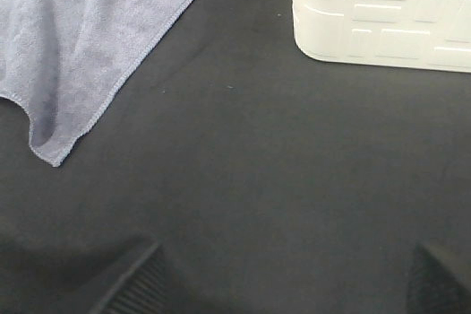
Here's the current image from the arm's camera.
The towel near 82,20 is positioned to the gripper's left.
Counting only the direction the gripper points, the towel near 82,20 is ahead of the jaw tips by 37.2 cm.
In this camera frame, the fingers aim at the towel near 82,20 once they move up.
